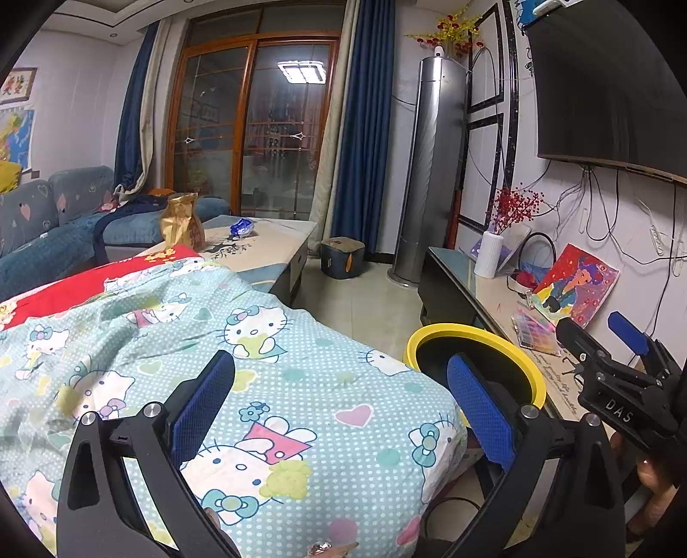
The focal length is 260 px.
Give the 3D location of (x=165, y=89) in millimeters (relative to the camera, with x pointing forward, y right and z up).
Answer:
(1679, -1794, 1973)

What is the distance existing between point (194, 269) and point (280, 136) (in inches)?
86.40

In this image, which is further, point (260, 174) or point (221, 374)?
point (260, 174)

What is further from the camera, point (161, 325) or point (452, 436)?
point (161, 325)

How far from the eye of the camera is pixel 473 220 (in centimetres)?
165.5

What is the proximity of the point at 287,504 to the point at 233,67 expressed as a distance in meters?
2.98

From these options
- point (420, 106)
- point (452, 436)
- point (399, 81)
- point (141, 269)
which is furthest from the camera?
point (399, 81)

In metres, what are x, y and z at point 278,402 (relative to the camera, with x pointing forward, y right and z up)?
(0.231, -0.060, -0.116)

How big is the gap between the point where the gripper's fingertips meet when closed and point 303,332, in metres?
0.22

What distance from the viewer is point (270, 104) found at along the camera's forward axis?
2.04 m

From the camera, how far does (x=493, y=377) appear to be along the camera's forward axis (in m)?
0.47

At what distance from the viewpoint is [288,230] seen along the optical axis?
1452 millimetres

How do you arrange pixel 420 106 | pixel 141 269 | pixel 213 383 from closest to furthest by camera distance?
pixel 213 383
pixel 141 269
pixel 420 106

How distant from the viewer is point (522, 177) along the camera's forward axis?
1.06 meters

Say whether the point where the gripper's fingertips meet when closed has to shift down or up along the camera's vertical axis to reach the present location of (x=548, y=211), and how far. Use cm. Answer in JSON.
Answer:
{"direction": "up", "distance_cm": 33.6}

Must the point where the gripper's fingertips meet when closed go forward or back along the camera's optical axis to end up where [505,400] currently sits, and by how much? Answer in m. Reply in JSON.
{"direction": "back", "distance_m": 0.061}

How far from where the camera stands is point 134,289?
372 mm

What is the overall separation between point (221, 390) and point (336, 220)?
211.6cm

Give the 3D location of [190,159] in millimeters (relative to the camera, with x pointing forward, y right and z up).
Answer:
(2186, -1551, 1270)

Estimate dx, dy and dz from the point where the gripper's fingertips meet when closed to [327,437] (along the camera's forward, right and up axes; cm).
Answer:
(7.2, -1.1, -10.1)

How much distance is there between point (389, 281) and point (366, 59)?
1.85 meters

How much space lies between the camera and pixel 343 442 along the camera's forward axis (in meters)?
0.20

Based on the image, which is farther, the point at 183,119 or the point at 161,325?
the point at 183,119

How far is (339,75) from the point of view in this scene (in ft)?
5.32

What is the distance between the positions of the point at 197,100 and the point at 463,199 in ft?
8.82

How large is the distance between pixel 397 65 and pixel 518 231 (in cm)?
175.8

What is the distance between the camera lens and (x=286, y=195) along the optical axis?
2.40 metres
